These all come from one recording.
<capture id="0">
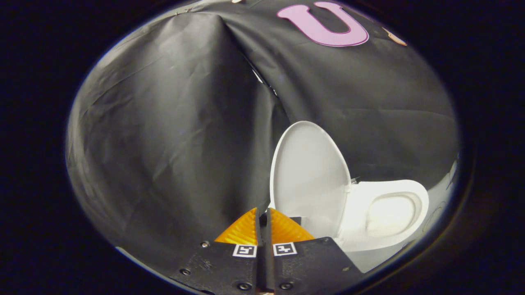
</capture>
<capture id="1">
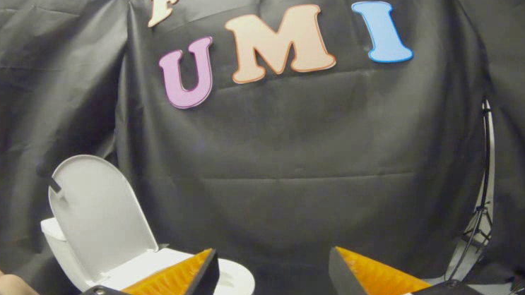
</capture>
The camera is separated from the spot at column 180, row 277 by 93 millimeters.
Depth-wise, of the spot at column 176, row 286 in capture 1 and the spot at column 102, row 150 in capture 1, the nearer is the spot at column 176, row 286 in capture 1.
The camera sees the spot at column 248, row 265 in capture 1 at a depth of 538 millimeters.
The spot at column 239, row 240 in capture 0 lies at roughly 78 millimeters from the camera.
